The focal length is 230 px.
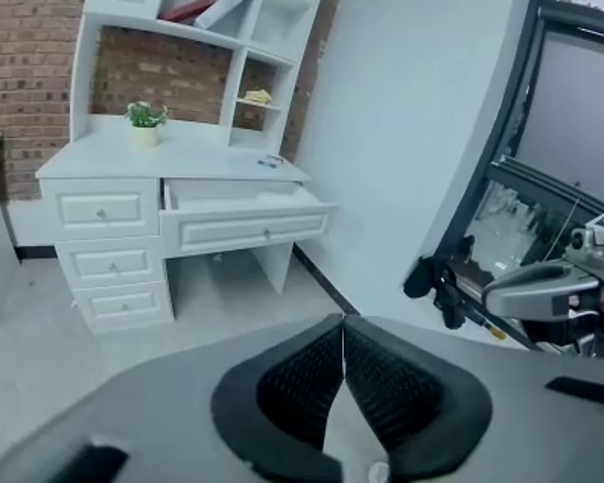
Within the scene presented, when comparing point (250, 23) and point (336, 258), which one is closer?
point (250, 23)

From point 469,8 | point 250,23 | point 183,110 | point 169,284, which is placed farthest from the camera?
point 169,284

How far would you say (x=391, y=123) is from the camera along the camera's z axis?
0.941 meters

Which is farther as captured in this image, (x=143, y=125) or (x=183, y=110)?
(x=183, y=110)

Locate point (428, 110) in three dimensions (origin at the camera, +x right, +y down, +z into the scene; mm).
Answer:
(527, -551, 773)

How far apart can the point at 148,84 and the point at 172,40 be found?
264 mm

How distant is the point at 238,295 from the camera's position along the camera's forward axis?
1.361 metres

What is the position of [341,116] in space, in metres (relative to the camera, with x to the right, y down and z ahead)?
(0.219, -0.740, 1.210)

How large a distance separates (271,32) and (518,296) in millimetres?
1542

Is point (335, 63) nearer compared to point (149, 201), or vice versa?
point (149, 201)

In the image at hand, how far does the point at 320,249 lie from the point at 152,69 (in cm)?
145.5

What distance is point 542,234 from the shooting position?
0.826 metres

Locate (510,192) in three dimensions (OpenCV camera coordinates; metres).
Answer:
(1.121, -0.231, 0.918)

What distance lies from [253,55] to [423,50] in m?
0.847

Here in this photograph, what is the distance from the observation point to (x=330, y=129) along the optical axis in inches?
51.55

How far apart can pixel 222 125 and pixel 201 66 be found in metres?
0.378

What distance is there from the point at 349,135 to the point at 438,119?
540mm

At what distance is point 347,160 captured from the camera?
1.226 m

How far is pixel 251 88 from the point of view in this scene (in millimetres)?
1219

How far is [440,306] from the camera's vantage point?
98.7cm

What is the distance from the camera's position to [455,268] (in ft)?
4.169

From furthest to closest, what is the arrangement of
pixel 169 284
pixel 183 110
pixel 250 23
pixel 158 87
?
pixel 169 284, pixel 183 110, pixel 158 87, pixel 250 23

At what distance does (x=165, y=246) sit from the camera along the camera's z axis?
610 millimetres
